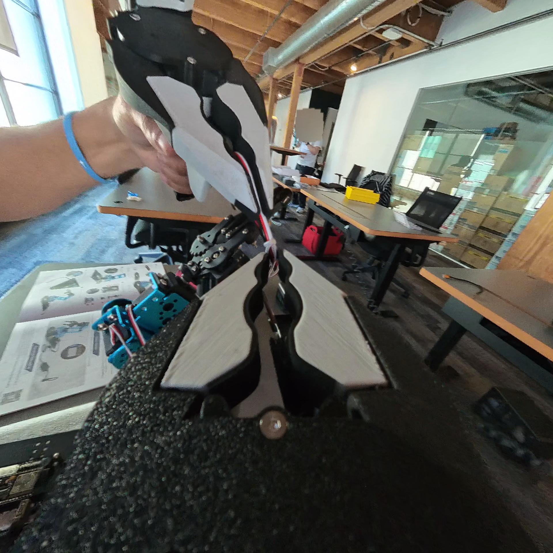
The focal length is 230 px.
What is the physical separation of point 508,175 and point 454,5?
9.653 feet

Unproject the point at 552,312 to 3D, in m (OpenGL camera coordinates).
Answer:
(1.042, -0.135, -0.876)

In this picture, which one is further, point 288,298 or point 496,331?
point 496,331

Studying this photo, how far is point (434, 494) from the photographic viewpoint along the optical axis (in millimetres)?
42

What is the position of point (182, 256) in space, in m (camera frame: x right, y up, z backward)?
(-0.733, 0.159, -1.815)

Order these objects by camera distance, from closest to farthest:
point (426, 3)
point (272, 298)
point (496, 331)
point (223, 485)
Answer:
point (223, 485) < point (272, 298) < point (496, 331) < point (426, 3)

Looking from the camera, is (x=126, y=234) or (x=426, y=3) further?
(x=426, y=3)

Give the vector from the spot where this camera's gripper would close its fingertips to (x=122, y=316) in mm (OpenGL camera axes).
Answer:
(-110, -44, -14)

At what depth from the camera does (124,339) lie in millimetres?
160

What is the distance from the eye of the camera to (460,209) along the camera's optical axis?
361.1 centimetres

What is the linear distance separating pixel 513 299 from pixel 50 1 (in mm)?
5629

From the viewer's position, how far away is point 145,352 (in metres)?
0.073

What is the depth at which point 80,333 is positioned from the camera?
46.3 cm

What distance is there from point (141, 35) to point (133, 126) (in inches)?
2.60

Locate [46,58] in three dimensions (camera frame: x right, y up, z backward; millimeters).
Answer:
(-3122, 2958, -3150)

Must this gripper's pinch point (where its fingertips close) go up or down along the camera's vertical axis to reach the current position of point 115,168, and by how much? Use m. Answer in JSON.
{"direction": "up", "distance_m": 0.107}

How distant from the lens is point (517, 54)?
2.906m

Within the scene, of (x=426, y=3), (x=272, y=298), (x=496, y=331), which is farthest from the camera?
(x=426, y=3)

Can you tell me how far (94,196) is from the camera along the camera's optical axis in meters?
3.306

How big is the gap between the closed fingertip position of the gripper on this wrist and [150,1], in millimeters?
185

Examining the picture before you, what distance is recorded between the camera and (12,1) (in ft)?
8.367

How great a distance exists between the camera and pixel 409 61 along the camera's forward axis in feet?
14.448

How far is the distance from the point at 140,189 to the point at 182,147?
1387 millimetres

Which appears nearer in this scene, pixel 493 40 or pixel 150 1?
pixel 150 1

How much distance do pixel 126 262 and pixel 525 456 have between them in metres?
2.772

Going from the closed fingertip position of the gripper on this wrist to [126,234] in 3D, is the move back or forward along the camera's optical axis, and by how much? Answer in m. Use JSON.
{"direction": "forward", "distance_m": 1.337}

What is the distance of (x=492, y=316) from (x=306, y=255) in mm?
2126
